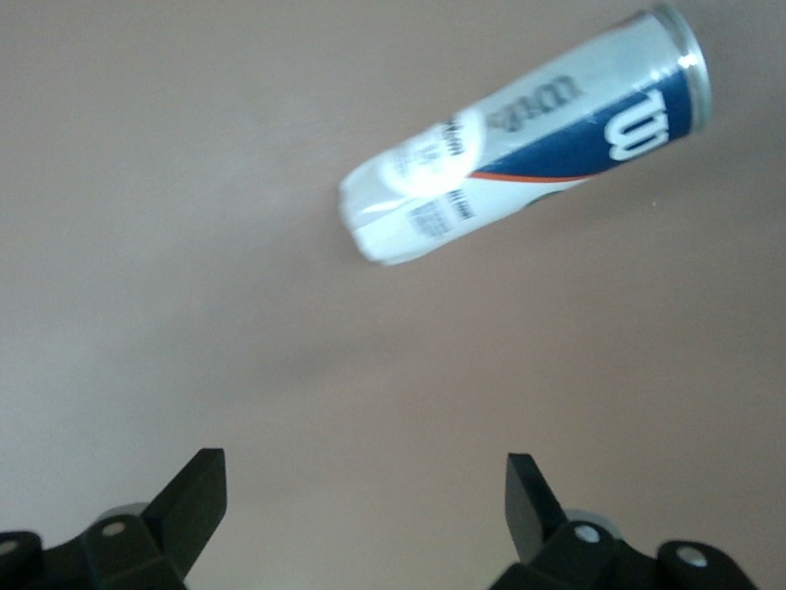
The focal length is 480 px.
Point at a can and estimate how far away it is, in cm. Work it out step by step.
Location: (516, 141)
Opposite edges: (350, 230), (702, 54)
Apparent size = √((702 − 350)² + (230 − 54)²) = 394 px
Real size ≈ 21.8 cm
Distance from the camera = focal length × real size / apparent size = 480 × 21.8 / 394 = 26.6 cm
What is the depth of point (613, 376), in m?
0.398
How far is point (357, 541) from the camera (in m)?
0.527
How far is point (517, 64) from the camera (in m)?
0.323
